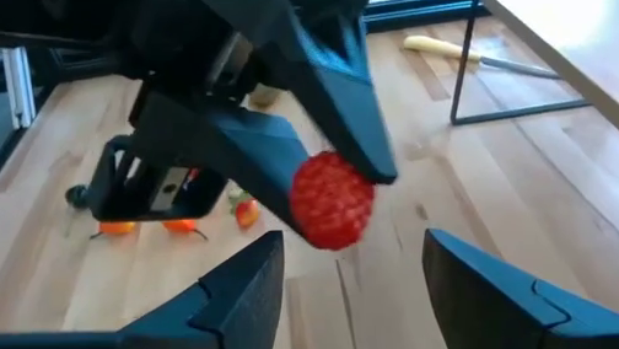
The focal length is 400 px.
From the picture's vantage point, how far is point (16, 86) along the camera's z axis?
0.54m

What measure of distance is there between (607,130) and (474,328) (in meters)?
0.43

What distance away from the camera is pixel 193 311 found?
0.06 meters

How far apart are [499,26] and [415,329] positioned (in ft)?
1.65

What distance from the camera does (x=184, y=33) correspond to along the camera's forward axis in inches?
5.55

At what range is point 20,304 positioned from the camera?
33.5cm

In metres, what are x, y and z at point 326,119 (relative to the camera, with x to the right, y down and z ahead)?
(0.004, -0.014, 0.104)

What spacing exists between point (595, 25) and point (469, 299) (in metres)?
0.28

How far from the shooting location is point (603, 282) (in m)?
0.29

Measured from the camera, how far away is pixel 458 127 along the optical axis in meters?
0.43

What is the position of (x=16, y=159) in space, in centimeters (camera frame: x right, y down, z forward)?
(-35.0, -1.8, 48.8)

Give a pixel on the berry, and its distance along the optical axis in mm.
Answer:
(329, 198), 95 mm

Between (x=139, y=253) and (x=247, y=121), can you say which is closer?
(x=247, y=121)

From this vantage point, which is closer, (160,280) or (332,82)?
(332,82)

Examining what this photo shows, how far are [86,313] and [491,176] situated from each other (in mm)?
372

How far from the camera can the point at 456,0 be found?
640mm

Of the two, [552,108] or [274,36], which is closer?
[274,36]

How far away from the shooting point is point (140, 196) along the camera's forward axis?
0.17 m
